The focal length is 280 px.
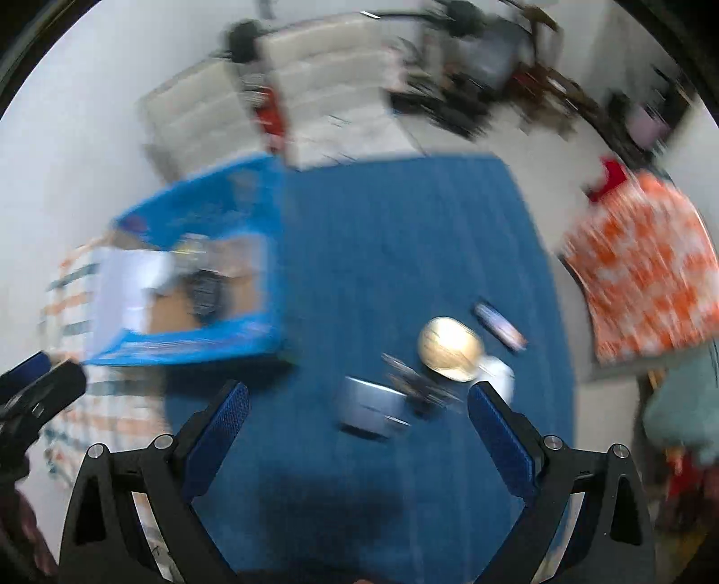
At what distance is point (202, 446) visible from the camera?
0.223 feet

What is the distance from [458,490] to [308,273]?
0.346m

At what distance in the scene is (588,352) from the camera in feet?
1.785

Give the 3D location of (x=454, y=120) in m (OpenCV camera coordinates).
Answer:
(0.573, -1.080, 1.279)

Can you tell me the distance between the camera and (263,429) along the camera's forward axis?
0.315 m

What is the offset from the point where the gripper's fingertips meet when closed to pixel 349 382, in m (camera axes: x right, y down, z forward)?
(-0.010, 0.050, 0.173)

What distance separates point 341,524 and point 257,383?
217 millimetres

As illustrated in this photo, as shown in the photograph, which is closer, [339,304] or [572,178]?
[339,304]

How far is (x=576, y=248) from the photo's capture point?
564mm

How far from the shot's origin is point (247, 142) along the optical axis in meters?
0.901

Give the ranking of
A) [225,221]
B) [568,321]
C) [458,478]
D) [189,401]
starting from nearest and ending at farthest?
[458,478]
[189,401]
[225,221]
[568,321]

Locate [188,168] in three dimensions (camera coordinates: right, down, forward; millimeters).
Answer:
(-708, -579, 904)

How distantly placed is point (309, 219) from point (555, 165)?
68.08 inches

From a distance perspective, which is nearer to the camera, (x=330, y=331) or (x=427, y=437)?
(x=427, y=437)

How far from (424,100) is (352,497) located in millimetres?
1926

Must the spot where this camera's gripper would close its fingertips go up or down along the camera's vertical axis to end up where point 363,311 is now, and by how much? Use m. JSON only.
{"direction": "up", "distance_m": 0.028}

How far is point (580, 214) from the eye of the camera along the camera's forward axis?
111.9 cm

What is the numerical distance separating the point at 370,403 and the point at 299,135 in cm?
98.9

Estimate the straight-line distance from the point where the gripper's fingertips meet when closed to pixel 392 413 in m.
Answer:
0.199

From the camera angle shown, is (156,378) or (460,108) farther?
(460,108)

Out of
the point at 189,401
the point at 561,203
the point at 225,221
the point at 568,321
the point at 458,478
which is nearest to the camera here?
the point at 458,478

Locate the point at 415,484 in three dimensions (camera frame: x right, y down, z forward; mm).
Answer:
(70, 214, 275)

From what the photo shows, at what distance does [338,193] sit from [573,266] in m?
0.670

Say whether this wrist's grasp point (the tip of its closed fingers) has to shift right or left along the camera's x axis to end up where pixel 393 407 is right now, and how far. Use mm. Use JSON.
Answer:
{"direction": "right", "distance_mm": 40}

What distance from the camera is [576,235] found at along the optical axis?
548 millimetres

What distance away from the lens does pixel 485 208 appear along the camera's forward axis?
0.370 meters

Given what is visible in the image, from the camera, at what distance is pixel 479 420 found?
0.313ft
